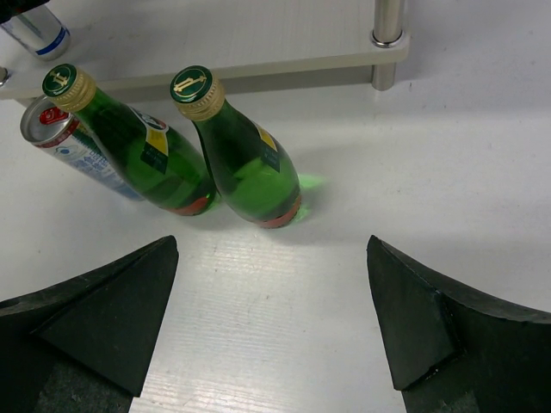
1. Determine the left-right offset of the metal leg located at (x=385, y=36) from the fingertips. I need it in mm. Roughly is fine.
96 millimetres to the right
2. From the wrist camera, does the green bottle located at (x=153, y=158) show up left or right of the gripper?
left
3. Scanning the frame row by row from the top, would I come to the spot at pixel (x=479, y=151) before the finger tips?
yes
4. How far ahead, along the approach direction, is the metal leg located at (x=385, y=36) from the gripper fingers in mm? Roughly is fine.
230 millimetres
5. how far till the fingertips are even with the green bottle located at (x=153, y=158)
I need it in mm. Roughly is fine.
117 millimetres
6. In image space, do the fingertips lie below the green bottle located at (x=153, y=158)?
yes
